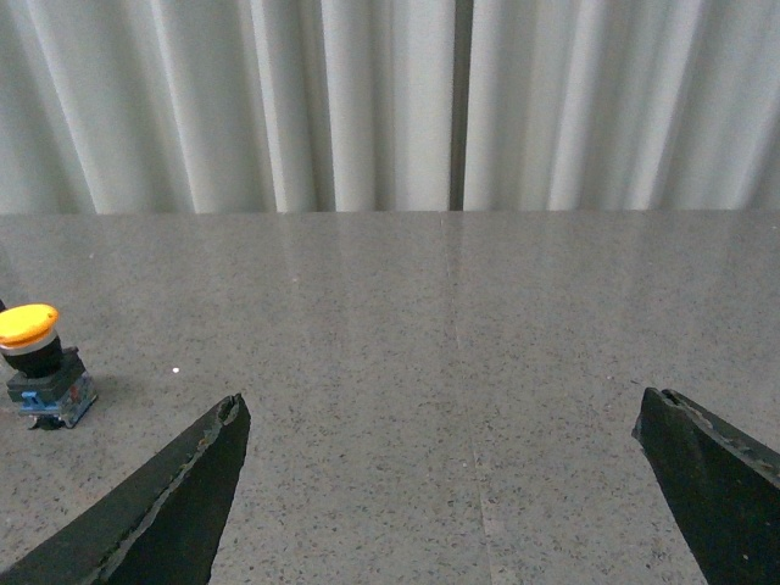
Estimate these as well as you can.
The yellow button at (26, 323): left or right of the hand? left
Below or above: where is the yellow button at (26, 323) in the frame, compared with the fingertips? above
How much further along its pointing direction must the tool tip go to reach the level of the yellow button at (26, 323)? roughly 6.5 in
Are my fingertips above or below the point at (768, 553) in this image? above
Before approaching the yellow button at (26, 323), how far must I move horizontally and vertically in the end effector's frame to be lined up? left by 8.9 in, down by 3.4 in
